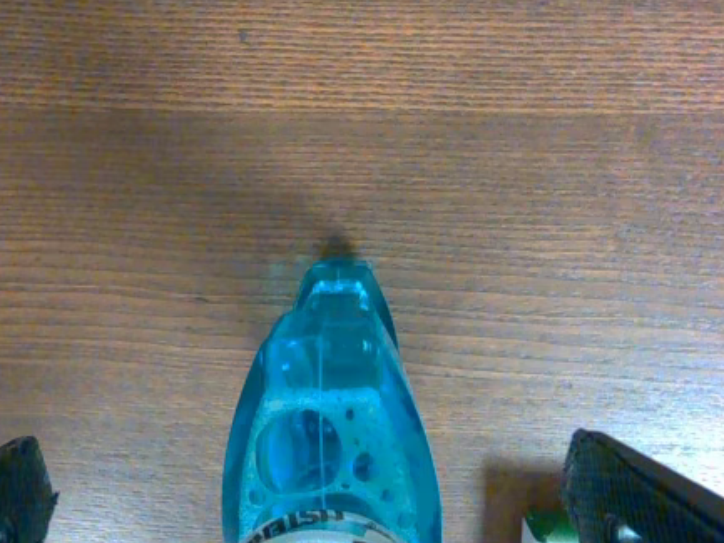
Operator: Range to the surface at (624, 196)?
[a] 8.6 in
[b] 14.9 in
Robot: a
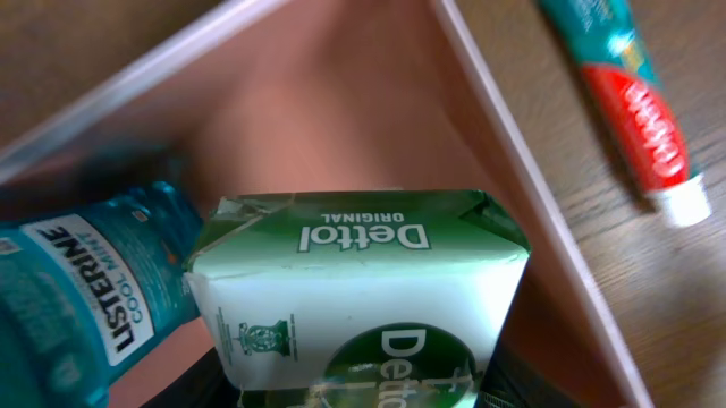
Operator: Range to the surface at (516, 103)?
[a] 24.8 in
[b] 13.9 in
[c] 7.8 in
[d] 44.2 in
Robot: c
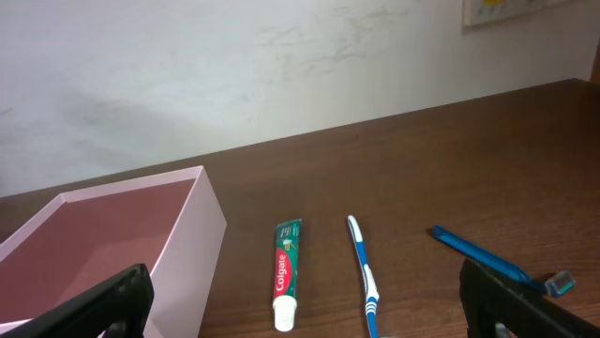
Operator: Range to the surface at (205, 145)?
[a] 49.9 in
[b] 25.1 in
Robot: b
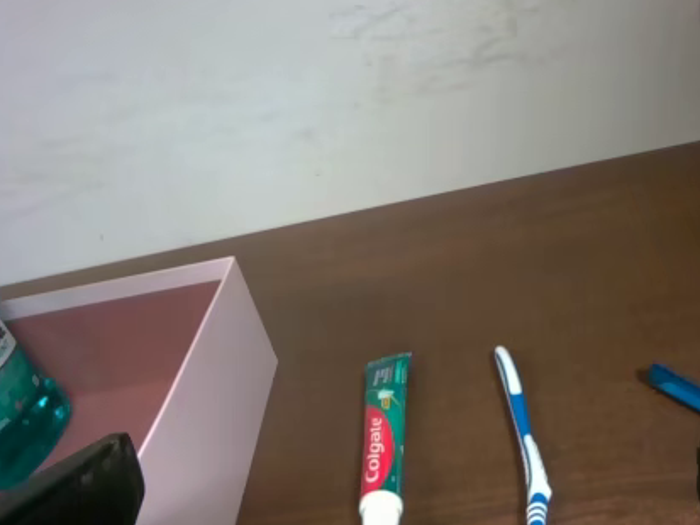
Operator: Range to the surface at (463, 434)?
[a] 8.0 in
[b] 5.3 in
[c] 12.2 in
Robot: c
